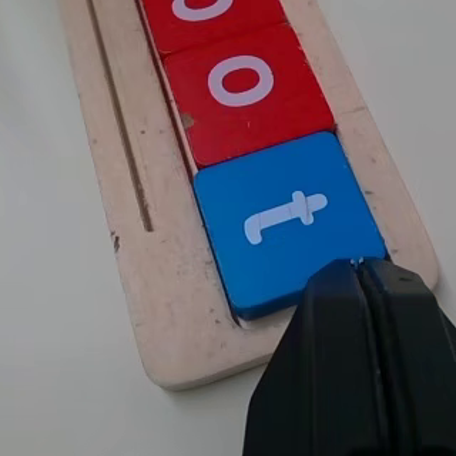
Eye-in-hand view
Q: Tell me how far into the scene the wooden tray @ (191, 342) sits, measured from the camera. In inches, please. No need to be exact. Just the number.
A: 4
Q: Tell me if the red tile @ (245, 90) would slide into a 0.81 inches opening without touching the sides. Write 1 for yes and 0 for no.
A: 0
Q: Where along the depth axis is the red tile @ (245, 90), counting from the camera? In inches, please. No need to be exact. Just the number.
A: 5
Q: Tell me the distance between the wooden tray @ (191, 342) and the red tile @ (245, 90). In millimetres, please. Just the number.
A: 56
